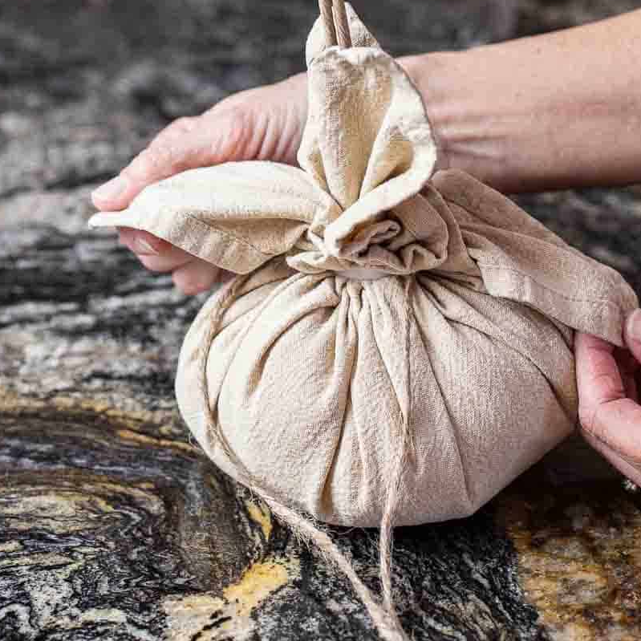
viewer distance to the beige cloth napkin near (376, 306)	92.5 cm
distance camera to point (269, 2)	160.3 cm
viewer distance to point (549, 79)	111.9 cm
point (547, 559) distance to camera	95.4 cm
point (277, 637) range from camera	91.2 cm
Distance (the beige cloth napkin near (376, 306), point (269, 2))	70.8 cm
